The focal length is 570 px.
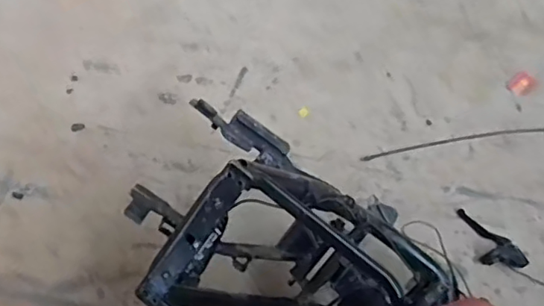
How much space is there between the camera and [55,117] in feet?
4.11

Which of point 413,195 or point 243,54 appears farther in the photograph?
point 243,54

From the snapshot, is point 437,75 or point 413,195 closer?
point 413,195

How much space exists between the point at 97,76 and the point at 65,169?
0.24 metres

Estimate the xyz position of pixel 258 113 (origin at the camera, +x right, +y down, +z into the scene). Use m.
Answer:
(-0.033, -0.092, 1.349)

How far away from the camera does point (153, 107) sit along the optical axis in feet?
4.34

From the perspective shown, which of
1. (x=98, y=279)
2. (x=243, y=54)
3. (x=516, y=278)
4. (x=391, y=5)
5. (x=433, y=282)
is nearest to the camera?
(x=433, y=282)

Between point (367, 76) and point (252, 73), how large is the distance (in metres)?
0.28

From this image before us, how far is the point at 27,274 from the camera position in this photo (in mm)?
1074

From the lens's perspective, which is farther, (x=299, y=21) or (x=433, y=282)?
(x=299, y=21)

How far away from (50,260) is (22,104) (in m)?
0.37

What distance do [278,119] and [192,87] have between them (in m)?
0.22

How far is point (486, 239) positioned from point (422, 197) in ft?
0.51

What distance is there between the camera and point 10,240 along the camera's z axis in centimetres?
111.5

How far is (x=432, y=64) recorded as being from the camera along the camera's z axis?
57.32 inches

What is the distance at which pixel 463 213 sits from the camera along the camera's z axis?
4.123 ft

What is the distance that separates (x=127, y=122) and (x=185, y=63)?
206 millimetres

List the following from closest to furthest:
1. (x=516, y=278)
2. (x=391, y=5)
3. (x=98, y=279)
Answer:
(x=98, y=279) < (x=516, y=278) < (x=391, y=5)

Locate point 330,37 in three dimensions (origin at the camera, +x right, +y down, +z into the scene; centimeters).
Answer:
(14.4, -28.7, 147.7)

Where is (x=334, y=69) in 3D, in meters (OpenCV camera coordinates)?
(0.149, -0.203, 1.429)

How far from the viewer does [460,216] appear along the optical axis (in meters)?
1.25

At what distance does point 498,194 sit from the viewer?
130.3 centimetres

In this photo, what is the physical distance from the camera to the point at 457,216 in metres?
1.25
